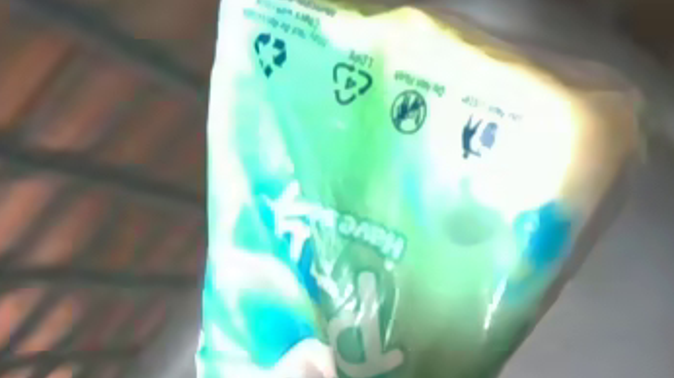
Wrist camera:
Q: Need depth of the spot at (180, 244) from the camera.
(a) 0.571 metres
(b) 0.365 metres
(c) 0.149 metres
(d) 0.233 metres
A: (d)
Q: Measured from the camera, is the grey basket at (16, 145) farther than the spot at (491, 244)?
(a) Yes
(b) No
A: (a)
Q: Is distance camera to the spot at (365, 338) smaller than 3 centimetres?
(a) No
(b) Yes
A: (a)
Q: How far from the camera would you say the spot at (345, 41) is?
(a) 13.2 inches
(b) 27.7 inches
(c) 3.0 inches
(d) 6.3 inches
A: (c)
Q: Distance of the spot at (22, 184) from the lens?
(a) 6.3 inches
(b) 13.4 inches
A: (a)
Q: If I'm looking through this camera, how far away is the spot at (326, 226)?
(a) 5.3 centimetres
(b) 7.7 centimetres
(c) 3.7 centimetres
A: (b)
